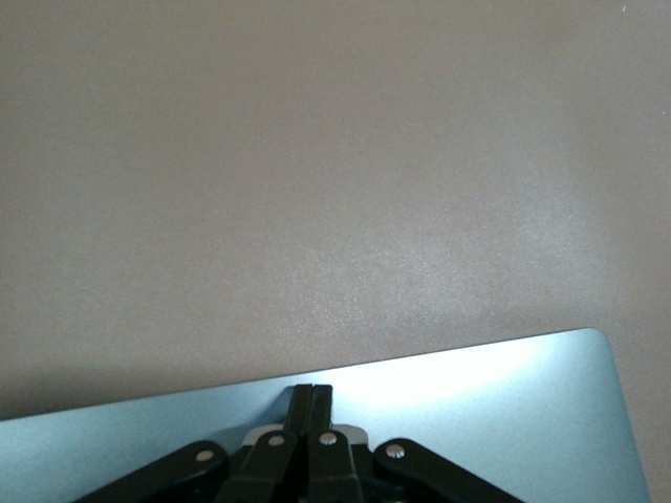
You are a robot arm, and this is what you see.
distance from camera to the point at (608, 304)?
The z-distance from the camera to the point at (608, 304) is 21 cm.

What depth would a depth sensor at the camera report for the pale lid located at (493, 409)?
The camera's distance to the pale lid located at (493, 409) comes out to 18 cm.

Taking the point at (142, 356) as the reference, how far behind it is the point at (574, 165) in depth?
Measured from the camera, the point at (574, 165) sits behind the point at (142, 356) by 6 cm.

How far are the pale lid located at (493, 409) and the point at (546, 260) from each other?
The pale lid located at (493, 409) and the point at (546, 260) are 8 cm apart.

When you look at this photo, can you tell me which of the two, the point at (252, 124) or the point at (432, 21), is positioned farther away from the camera that took it?
From the camera's viewpoint, the farther of the point at (252, 124) and the point at (432, 21) is the point at (432, 21).

what depth is the point at (546, 260) at
The estimated depth of the point at (546, 260) from the camera is 21 cm.

How far away from the viewer does the point at (164, 27) sit?
The point at (164, 27) appears at a camera distance of 20 cm.

